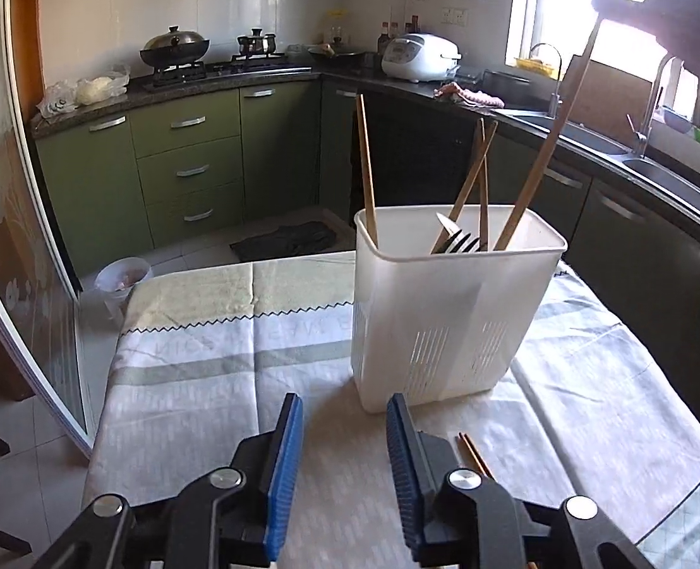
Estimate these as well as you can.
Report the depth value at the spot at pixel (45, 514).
0.711 metres or so.
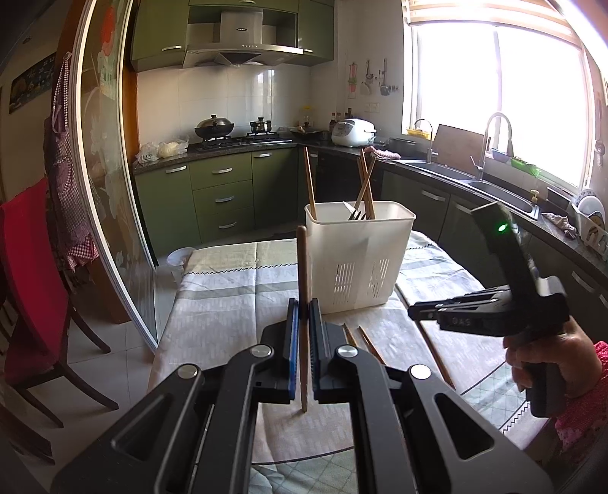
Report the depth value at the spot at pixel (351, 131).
1.460 metres or so.
